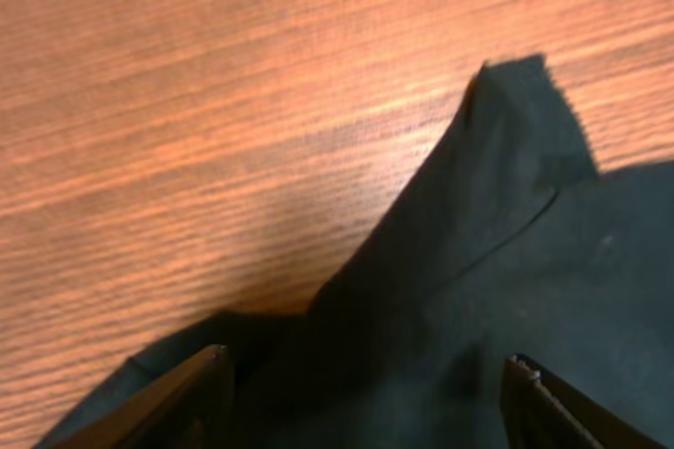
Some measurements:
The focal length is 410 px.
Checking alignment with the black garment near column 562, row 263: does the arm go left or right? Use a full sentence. For alignment with the black garment, the direction of travel is right.
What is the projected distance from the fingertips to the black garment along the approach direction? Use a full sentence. The approach-axis offset between the TCP and the black garment is 2.2 inches.
